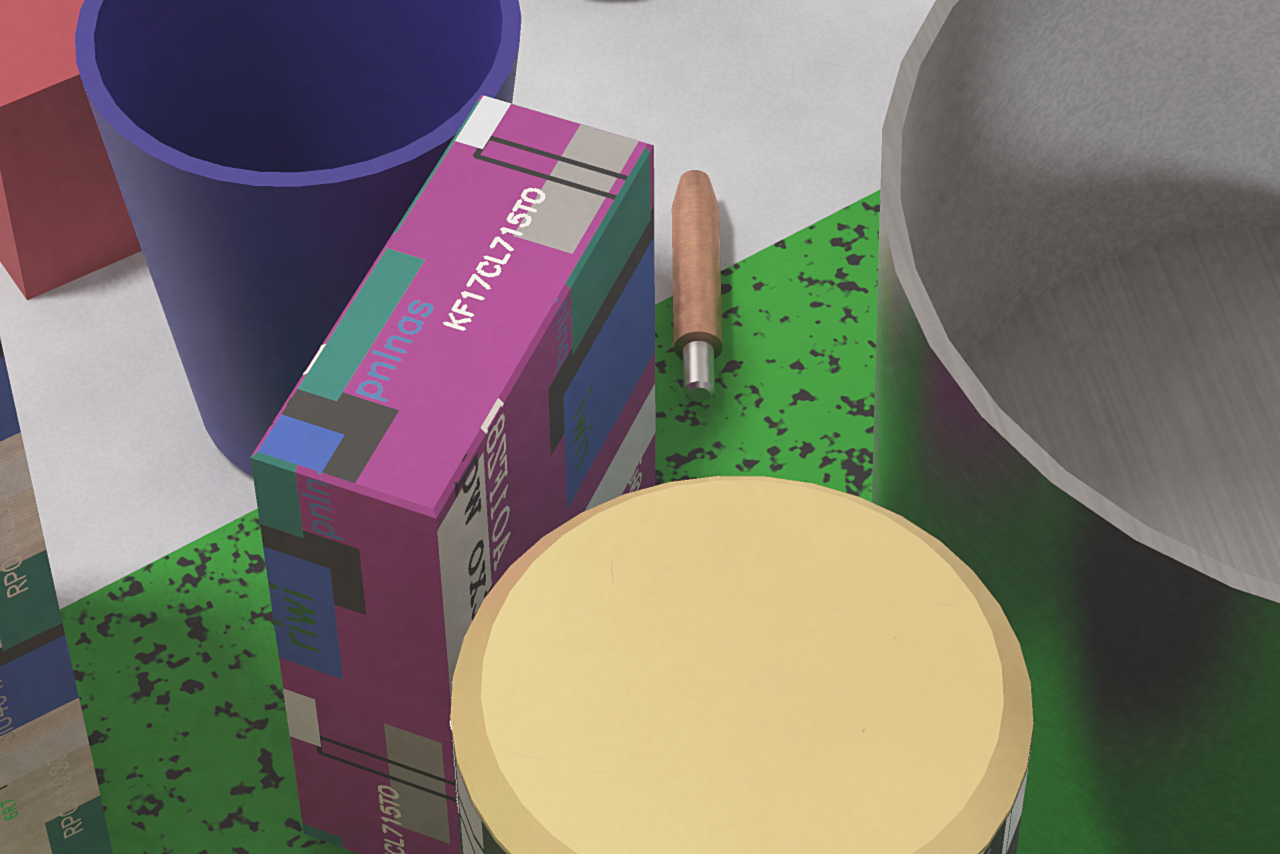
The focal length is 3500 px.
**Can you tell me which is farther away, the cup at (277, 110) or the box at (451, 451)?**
The cup

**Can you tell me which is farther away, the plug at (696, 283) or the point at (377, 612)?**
The plug at (696, 283)

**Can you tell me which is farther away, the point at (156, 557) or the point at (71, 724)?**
The point at (156, 557)

